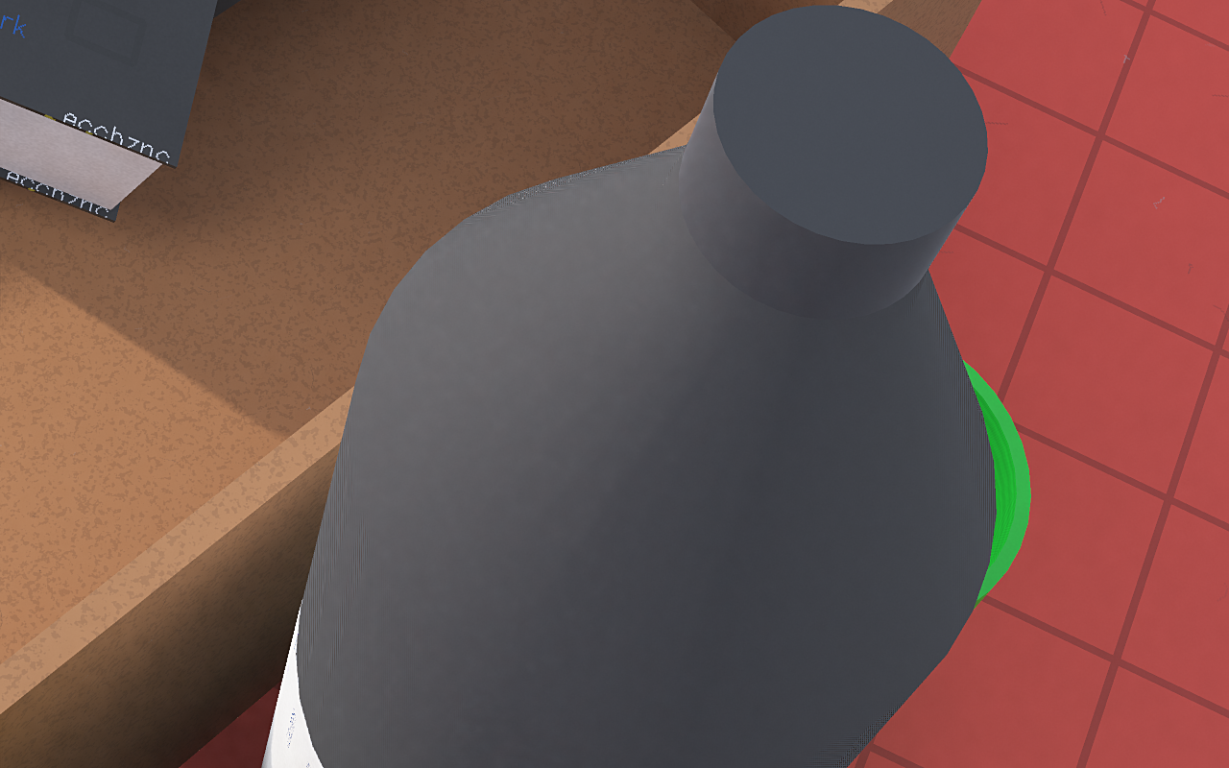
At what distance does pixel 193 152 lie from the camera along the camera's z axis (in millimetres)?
597

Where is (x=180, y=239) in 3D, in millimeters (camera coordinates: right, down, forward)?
(-105, -35, 585)

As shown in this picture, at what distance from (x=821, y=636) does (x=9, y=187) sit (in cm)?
34.2

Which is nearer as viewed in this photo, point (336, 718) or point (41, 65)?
point (336, 718)

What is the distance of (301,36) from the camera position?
0.619 m

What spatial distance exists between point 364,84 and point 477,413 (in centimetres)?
33.6

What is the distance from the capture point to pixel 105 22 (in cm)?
47.3

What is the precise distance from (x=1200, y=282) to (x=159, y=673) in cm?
31.6

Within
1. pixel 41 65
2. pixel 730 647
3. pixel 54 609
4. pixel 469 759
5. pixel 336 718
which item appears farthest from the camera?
pixel 54 609

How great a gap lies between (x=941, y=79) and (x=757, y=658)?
7.6 centimetres

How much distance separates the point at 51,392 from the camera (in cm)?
55.9

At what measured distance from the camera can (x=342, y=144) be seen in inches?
23.89

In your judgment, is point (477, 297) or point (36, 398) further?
point (36, 398)

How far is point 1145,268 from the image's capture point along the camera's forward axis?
644 millimetres

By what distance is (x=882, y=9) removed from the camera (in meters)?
0.511

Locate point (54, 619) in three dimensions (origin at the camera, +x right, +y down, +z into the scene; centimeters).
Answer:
(-12.3, 5.2, 53.4)

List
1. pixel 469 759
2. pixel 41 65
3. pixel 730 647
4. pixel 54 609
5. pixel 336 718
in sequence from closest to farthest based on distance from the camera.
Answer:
pixel 730 647 → pixel 469 759 → pixel 336 718 → pixel 41 65 → pixel 54 609

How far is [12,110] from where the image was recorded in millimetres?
465

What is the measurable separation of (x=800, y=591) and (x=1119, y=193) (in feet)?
1.279

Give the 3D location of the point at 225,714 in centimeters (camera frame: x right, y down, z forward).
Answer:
(-8.4, 7.1, 52.4)

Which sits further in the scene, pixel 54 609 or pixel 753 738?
pixel 54 609

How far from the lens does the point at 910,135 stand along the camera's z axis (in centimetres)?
25.5

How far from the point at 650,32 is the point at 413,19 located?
0.208ft
